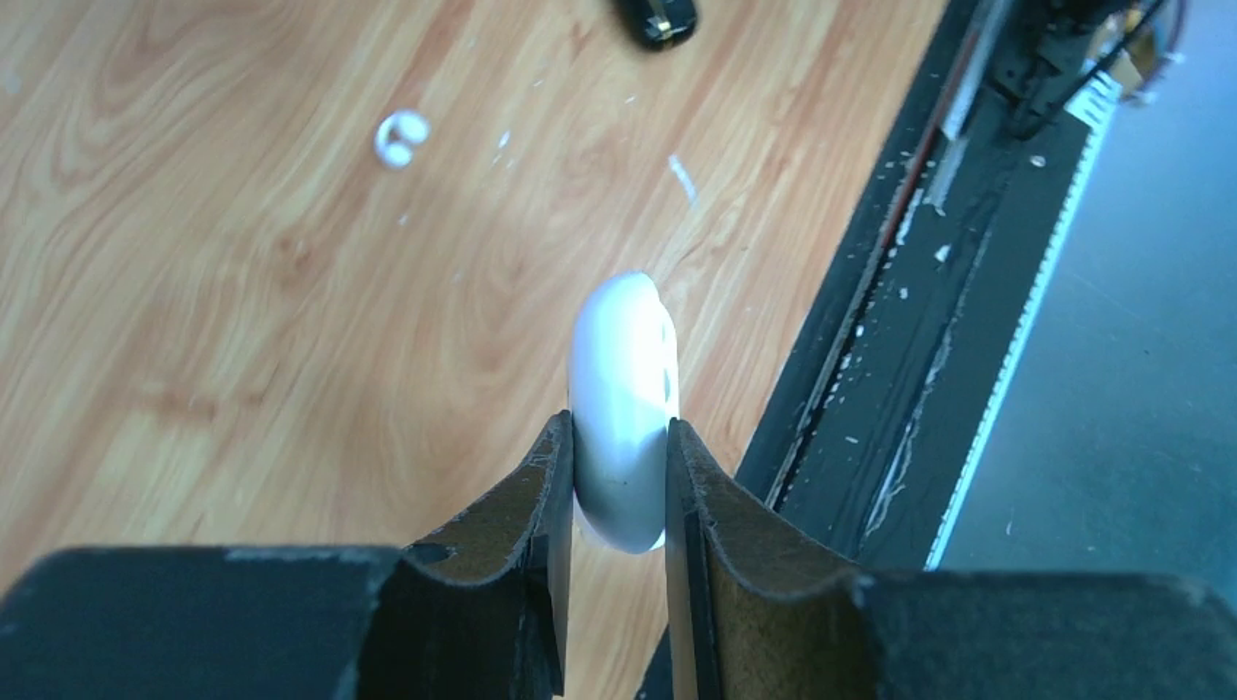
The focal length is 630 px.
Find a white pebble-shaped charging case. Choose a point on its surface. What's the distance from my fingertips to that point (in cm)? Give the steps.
Where the fingertips would meet: at (623, 430), depth ≈ 14.9 cm
White pebble-shaped charging case: at (625, 382), depth ≈ 13.7 cm
Ahead = object depth - fingertip depth = 13.7 - 14.9 = -1.2 cm
Right of the fingertips ≈ 0.0 cm
Down from the fingertips ≈ -1.2 cm
Total distance = sqrt(ahead^2 + right^2 + down^2) = sqrt((-1.2)^2 + 0.0^2 + (-1.2)^2) = 1.7 cm
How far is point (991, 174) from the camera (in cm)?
44.5
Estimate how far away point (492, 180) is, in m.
0.34
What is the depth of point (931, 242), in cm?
43.1
